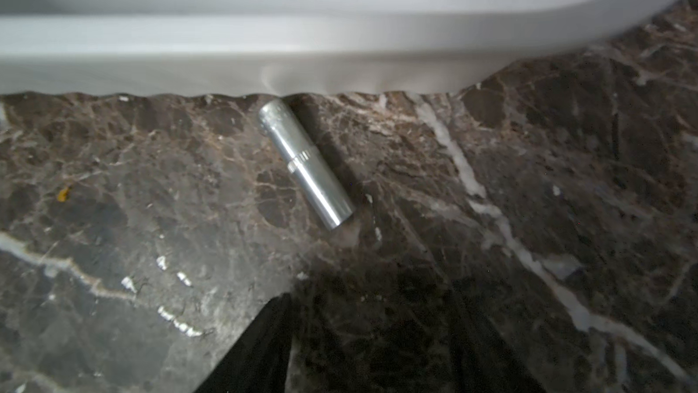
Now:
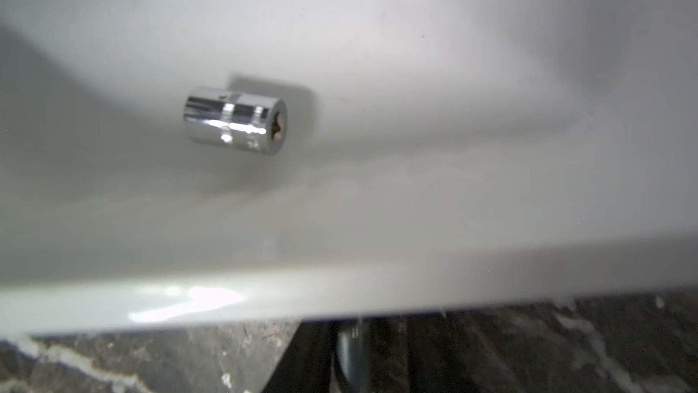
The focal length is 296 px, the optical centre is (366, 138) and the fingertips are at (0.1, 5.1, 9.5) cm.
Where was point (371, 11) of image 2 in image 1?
out of view
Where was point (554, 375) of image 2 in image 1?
[466, 253]
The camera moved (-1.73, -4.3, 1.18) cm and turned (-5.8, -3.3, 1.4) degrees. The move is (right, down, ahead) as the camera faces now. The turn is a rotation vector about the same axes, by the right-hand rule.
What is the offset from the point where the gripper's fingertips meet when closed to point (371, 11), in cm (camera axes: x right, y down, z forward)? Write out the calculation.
Same point in image 1: out of view, so can't triangulate
Depth by eye ≈ 9.8 cm
Right of the camera ≈ 0.2 cm
Down from the camera ≈ -3.9 cm
Offset = (right, down, depth) − fingertips = (0.2, -3.9, 9.8) − (0.1, 5.1, 9.5) = (0.1, -9.0, 0.3) cm
Between the fingers? no
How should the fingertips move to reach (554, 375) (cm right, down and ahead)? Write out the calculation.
Same point in image 1: (466, 253)
Lens distortion: small
With the camera's turn undone = (466, 253) rotated by (5.8, 3.3, -1.4) degrees = (484, 219)
Disparity in y = 219 − 375 = -156 px
Pixels from centre = 219 − 138 = 81 px
Depth = (focal length × move down − pixels from centre × move ahead) ÷ disparity = (296 × (-4.3) − 81 × 1.18) ÷ (-156) = (-1272.8 − 95.58) ÷ (-156) = -1368.38 ÷ (-156) = 8.8 cm
Right of the camera ≈ 5.6 cm
Down from the camera ≈ 6.6 cm
Offset = (right, down, depth) − fingertips = (5.6, 6.6, 8.8) − (0.1, 5.1, 9.5) = (5.5, 1.5, -0.7) cm
Between the fingers? no
